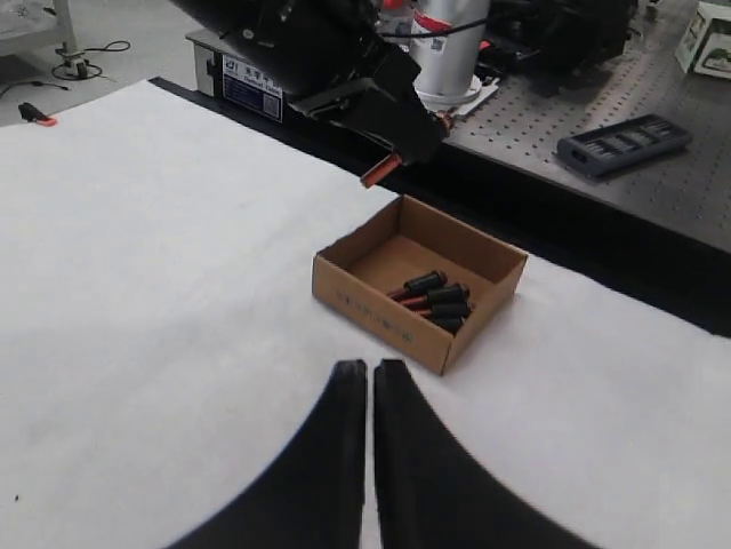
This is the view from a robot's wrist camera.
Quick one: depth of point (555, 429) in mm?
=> 453
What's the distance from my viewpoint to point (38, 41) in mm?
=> 2197
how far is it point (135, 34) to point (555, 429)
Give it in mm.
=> 2866
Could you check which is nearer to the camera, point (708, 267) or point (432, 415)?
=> point (432, 415)
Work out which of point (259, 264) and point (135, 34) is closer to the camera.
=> point (259, 264)
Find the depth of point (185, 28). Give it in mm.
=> 2864
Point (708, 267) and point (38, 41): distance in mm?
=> 2445
